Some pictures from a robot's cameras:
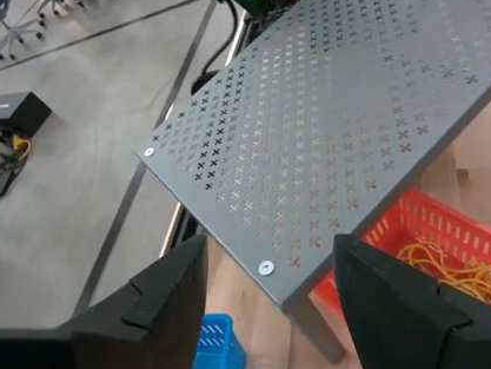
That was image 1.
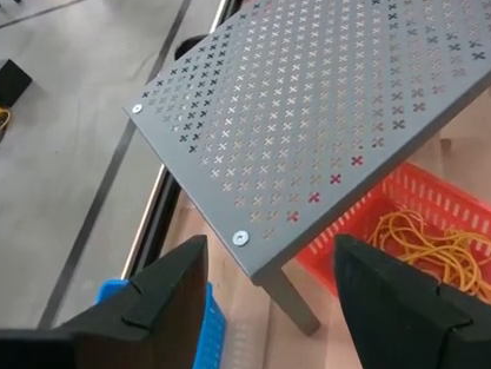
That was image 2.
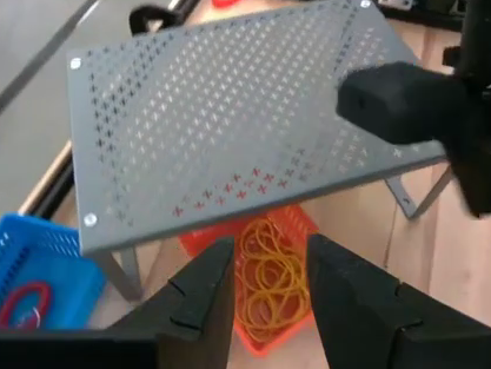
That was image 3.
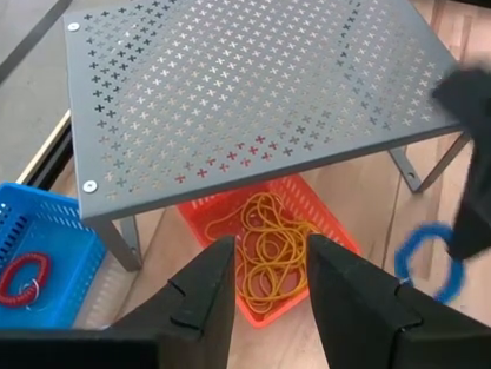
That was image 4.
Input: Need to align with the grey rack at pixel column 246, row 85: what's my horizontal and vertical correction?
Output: left 0.1 in / up 0.9 in
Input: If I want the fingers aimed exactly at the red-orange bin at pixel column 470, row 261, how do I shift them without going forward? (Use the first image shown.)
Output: right 6.4 in / down 3.8 in
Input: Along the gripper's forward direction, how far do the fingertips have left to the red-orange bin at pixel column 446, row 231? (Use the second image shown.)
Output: 6.3 in
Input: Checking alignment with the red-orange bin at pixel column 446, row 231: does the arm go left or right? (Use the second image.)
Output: right
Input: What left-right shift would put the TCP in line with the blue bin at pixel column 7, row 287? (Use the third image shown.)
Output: left 9.3 in
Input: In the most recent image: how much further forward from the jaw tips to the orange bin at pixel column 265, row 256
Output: 8.7 in
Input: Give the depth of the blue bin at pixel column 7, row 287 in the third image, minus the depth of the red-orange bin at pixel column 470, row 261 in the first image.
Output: 3.6 in
